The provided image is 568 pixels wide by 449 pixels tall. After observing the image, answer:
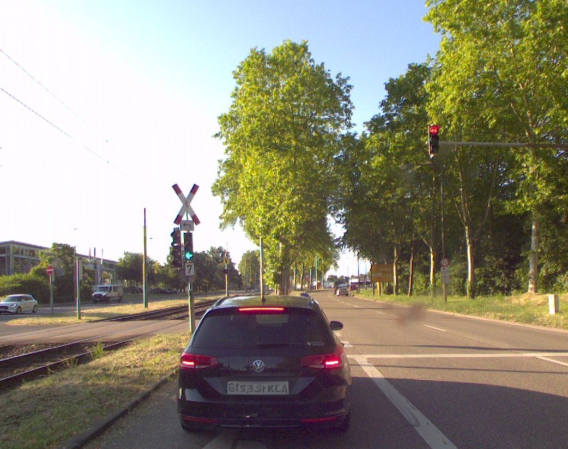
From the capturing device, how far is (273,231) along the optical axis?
125ft

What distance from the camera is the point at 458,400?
676 cm

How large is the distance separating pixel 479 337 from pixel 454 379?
7806 millimetres

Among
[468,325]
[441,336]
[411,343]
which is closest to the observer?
[411,343]

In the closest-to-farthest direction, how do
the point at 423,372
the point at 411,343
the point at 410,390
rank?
the point at 410,390 → the point at 423,372 → the point at 411,343

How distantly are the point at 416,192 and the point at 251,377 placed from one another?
54.4 metres

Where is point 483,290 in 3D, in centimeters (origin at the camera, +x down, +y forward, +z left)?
(667, 5440, -2069)

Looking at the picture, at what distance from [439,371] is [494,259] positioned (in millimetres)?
44776

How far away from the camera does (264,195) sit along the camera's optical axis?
40904 mm

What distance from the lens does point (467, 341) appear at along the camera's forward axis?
46.2 feet

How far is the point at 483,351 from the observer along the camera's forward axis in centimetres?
1218

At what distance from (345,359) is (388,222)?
59569mm

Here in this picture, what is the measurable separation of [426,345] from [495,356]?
252 cm

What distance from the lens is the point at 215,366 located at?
4748 mm

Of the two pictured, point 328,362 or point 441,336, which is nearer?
point 328,362

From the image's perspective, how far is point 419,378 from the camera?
856 centimetres

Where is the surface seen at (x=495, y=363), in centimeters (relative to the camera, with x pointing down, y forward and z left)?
(262, 991, -405)

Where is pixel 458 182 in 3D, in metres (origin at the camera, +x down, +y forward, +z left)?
(-3.15, 41.62, -13.51)

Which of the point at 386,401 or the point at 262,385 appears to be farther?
the point at 386,401

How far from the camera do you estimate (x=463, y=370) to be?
927 cm

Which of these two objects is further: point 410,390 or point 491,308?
point 491,308

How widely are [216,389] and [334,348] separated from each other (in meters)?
1.18

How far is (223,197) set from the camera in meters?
62.5
